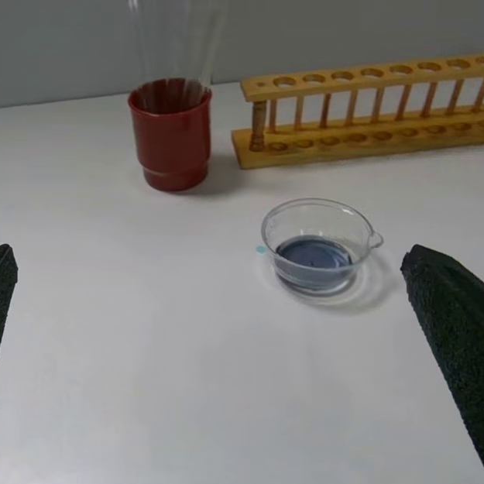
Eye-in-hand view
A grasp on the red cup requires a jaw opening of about 0.073 m.
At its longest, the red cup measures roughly 0.112 m.
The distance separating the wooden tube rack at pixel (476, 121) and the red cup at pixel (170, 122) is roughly 0.351 m.
